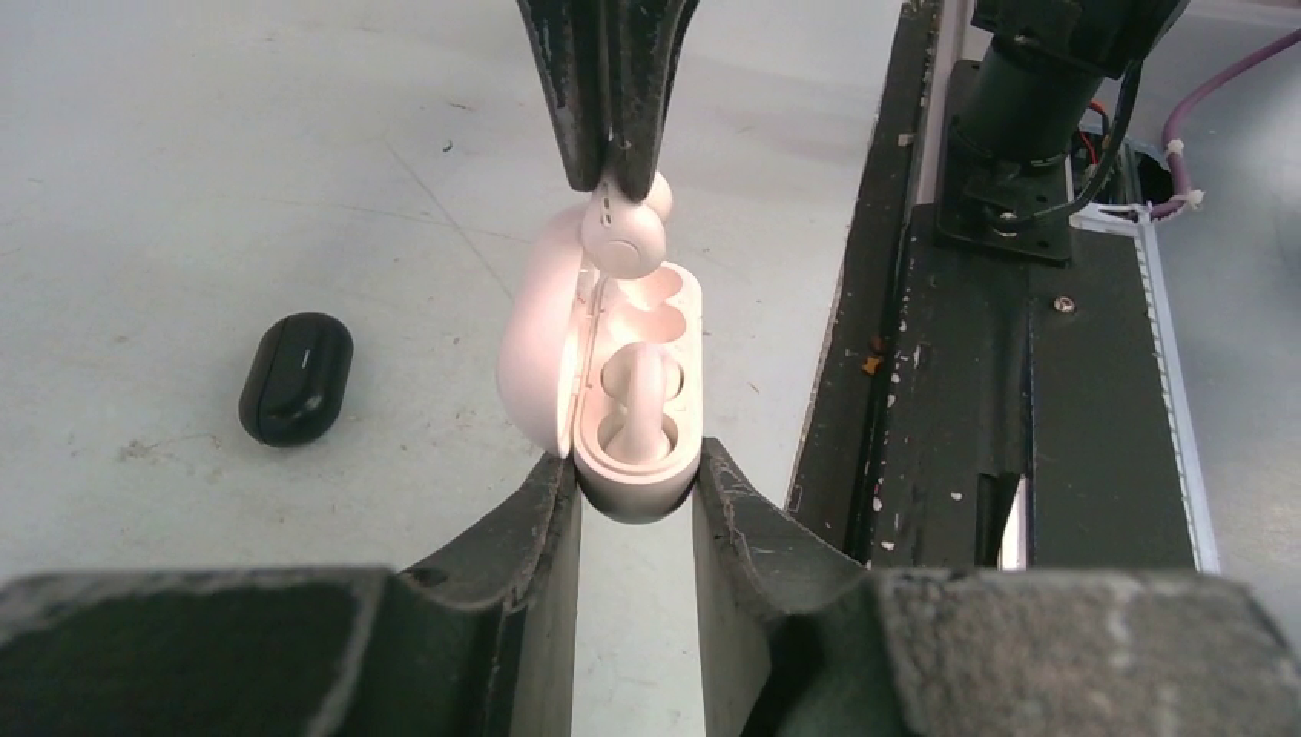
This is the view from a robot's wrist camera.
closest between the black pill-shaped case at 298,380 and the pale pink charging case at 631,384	pale pink charging case
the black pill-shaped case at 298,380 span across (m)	0.040
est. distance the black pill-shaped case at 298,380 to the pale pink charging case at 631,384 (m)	0.205
